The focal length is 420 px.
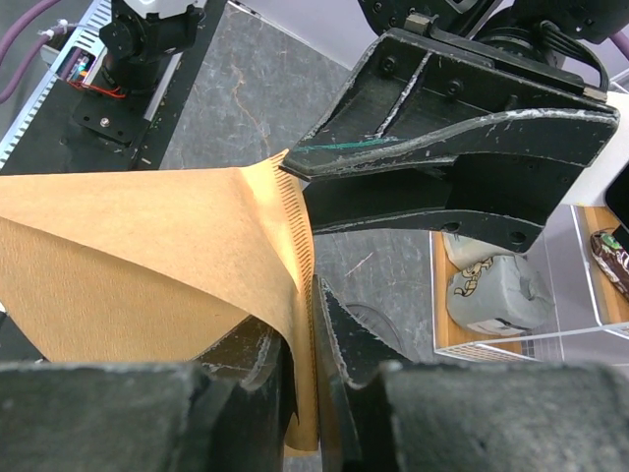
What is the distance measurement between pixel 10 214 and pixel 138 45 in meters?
0.38

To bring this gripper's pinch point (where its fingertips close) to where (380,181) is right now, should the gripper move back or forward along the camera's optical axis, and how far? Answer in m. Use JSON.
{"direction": "forward", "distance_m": 0.043}

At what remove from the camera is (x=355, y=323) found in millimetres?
100

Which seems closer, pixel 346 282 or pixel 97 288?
pixel 97 288

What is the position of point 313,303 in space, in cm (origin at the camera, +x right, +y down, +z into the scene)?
(0.0, 2.0, 12.4)

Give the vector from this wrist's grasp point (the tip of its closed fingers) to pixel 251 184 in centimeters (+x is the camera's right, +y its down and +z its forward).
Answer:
(-2.0, -3.8, 1.5)

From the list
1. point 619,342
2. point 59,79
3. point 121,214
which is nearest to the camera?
point 121,214

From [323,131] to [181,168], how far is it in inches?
16.88

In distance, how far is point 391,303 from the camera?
0.64 m

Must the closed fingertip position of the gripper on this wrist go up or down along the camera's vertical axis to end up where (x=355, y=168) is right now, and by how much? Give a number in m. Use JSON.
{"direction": "up", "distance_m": 0.042}

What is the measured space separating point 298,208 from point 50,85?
495 millimetres

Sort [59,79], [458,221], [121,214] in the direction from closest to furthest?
1. [121,214]
2. [458,221]
3. [59,79]

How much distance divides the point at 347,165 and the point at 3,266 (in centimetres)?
12.0

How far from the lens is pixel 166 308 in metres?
0.14

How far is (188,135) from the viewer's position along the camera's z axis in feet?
1.88

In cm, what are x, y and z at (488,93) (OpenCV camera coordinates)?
(6.9, -5.6, 16.7)

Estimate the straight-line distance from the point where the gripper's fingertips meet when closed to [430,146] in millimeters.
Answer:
69

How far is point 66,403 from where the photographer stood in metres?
0.03

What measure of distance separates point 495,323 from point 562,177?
1.620 feet

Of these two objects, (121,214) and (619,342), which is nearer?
(121,214)

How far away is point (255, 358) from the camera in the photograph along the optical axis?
0.264ft

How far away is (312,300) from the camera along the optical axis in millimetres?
126

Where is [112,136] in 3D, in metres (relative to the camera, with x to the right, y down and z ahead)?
(-0.245, -0.121, 0.507)

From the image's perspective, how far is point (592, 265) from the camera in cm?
48.2

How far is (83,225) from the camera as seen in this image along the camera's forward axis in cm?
13.1

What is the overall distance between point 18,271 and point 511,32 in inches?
9.51

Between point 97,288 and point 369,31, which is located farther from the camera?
point 369,31
